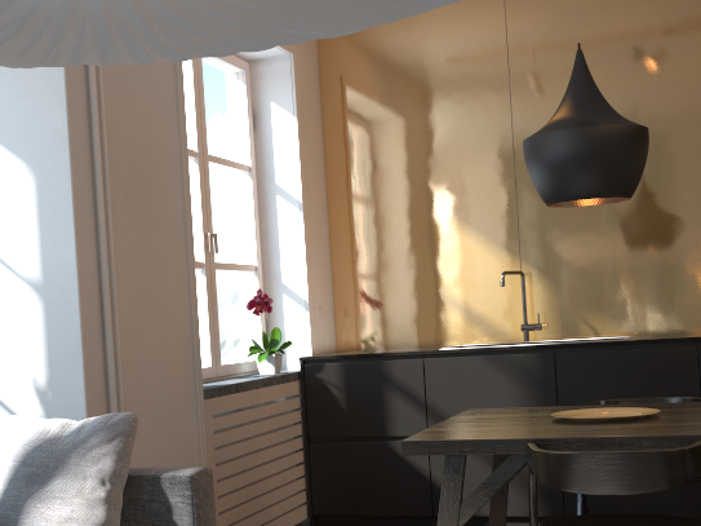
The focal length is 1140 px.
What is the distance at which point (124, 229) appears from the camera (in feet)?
13.7

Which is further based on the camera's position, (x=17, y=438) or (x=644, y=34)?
(x=644, y=34)

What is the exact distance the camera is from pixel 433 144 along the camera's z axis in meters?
6.40

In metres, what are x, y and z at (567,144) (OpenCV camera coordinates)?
(0.70, -0.38, 3.82)

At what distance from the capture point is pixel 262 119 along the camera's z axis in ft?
20.3

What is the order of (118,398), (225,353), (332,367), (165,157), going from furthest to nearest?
(225,353) → (332,367) → (165,157) → (118,398)

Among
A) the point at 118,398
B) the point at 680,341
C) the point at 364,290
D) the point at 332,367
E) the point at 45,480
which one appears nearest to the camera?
the point at 45,480

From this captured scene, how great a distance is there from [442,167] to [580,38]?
967 mm

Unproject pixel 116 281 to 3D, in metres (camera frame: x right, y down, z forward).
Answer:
(-0.83, 0.06, 4.01)

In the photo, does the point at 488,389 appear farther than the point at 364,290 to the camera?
No

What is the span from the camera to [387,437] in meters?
5.73

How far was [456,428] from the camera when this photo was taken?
3862 mm

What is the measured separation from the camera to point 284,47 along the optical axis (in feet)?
19.8

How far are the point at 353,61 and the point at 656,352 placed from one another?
2391 mm

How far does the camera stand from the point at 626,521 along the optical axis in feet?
11.4

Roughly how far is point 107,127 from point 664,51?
320cm

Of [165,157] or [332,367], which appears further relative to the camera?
[332,367]

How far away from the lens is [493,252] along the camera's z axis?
6.29m

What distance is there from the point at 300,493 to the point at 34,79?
8.99 ft

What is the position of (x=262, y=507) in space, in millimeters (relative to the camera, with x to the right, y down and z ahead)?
(-406, 1135, 5242)

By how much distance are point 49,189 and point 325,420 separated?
7.81ft

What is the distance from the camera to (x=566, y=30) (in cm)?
622

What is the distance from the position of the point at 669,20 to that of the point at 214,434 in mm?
3195
